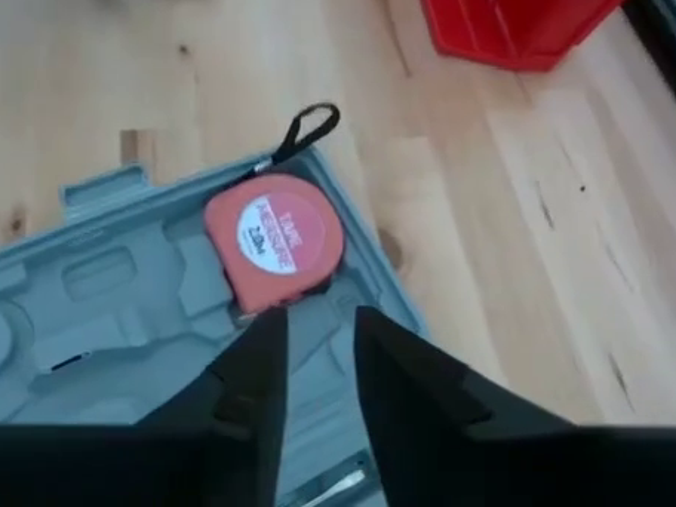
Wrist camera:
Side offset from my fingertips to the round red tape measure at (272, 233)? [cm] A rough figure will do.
Left 1 cm
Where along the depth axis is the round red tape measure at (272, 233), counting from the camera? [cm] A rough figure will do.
~22 cm
